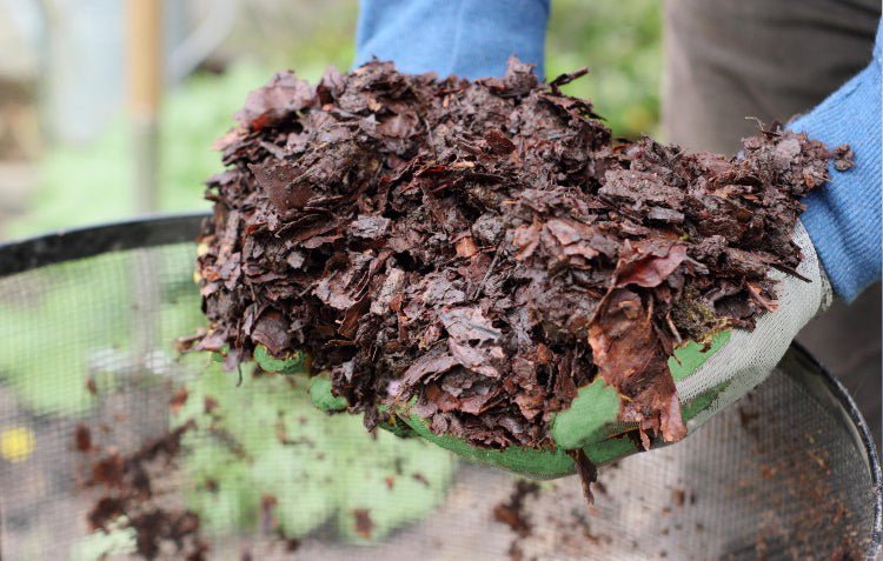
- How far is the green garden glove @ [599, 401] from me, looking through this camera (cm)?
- Depth: 43.4 cm.
